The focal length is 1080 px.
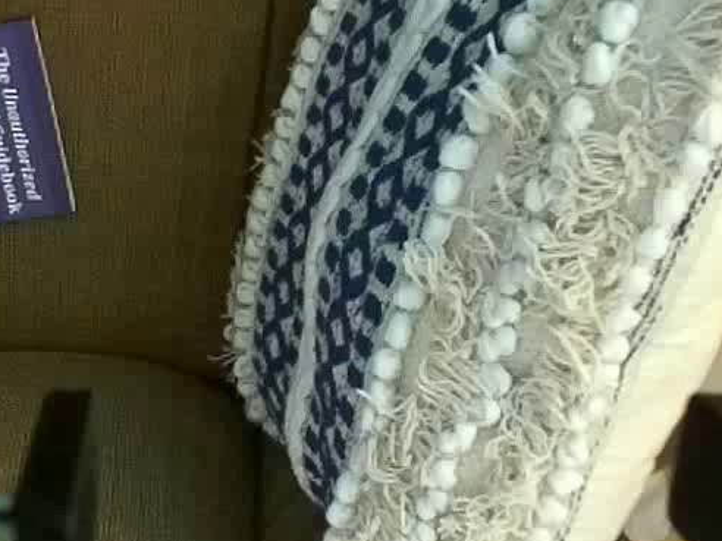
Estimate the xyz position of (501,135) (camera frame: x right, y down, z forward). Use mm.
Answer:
(62, -62, 517)

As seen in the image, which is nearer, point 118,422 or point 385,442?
point 385,442

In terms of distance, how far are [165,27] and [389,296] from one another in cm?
35.2

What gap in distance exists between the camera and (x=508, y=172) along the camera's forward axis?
0.512 meters

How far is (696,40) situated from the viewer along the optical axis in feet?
1.479

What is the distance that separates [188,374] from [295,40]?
0.992ft

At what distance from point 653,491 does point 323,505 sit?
189 mm

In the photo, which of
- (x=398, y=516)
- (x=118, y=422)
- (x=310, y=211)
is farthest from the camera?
(x=118, y=422)

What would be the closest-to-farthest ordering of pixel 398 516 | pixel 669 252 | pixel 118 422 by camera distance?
pixel 669 252, pixel 398 516, pixel 118 422

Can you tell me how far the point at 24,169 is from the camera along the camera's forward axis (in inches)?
32.50

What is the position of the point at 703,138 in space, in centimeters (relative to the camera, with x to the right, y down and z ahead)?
(13.0, -5.1, 45.1)

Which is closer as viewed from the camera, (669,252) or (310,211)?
(669,252)

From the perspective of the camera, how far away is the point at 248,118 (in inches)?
33.29

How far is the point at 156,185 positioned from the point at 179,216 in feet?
0.108

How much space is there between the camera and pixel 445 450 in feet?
1.743

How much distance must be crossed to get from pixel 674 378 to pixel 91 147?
496 mm

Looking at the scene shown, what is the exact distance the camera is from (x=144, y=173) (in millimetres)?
849

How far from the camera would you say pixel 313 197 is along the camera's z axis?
710mm

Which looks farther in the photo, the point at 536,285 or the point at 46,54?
the point at 46,54

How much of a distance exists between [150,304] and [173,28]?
0.233 metres

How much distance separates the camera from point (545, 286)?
0.495 metres

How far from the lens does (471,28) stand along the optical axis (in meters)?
0.557

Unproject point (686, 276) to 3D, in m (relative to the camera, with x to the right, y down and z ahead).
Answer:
(0.133, 0.003, 0.479)
